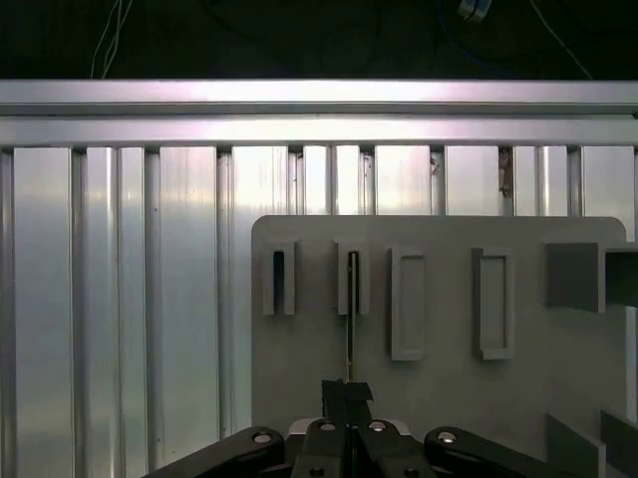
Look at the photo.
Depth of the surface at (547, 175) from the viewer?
22.4 centimeters.
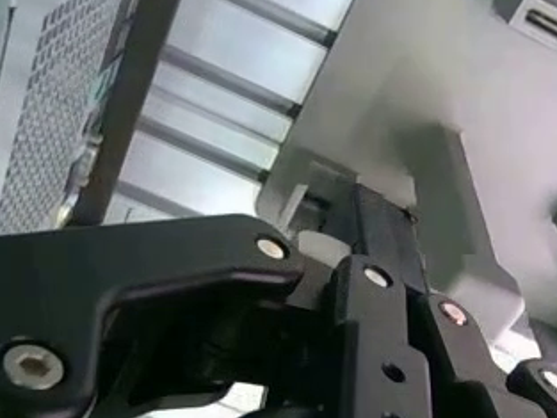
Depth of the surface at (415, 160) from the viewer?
35.4 centimeters.
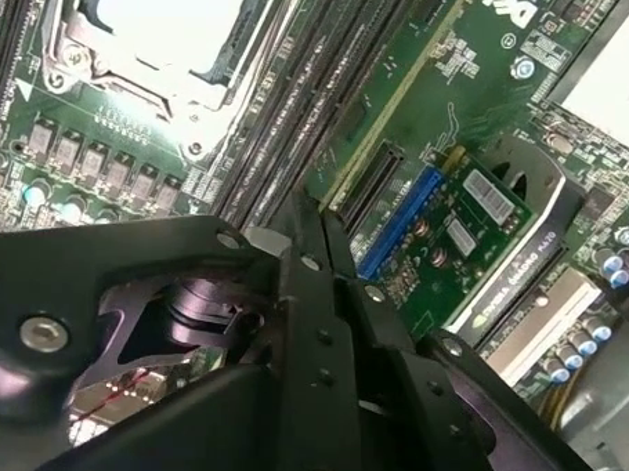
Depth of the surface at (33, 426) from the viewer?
6.5 centimeters.
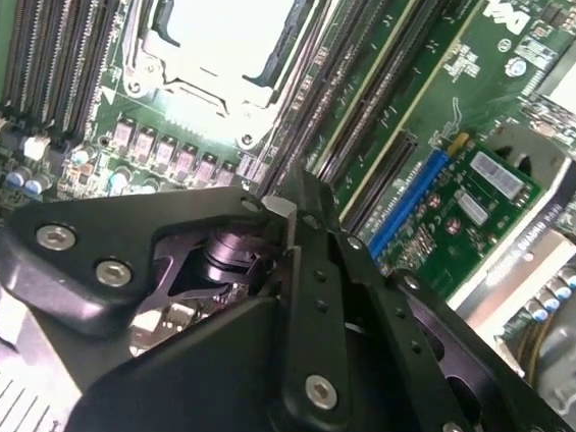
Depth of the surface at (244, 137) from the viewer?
19.1 centimeters.
